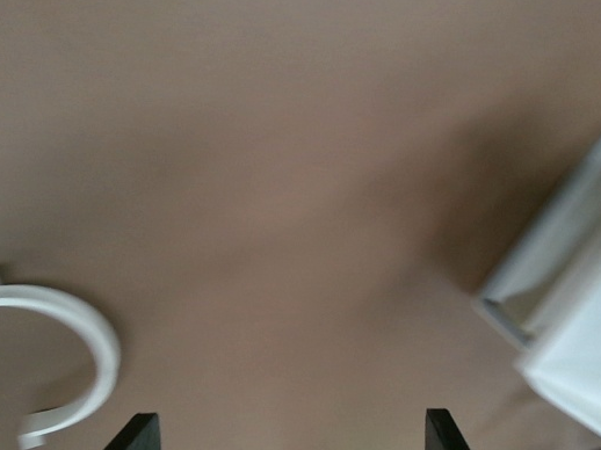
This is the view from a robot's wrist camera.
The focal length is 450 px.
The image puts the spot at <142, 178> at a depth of 40 centimetres.
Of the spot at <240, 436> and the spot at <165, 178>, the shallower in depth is the spot at <165, 178>.
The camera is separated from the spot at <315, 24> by 38 centimetres.
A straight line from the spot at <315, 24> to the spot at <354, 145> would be 11 centimetres long.
